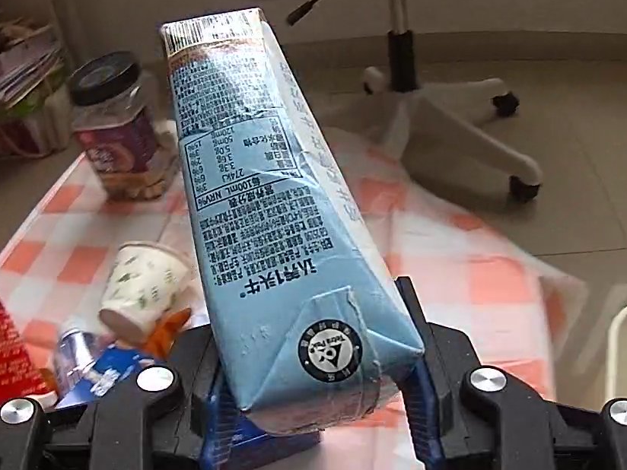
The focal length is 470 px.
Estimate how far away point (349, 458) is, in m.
0.287
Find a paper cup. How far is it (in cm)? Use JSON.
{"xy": [149, 275], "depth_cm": 39.4}
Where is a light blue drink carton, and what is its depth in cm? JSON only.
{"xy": [318, 337], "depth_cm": 8.0}
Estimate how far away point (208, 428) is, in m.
0.073
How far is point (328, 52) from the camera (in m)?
1.371
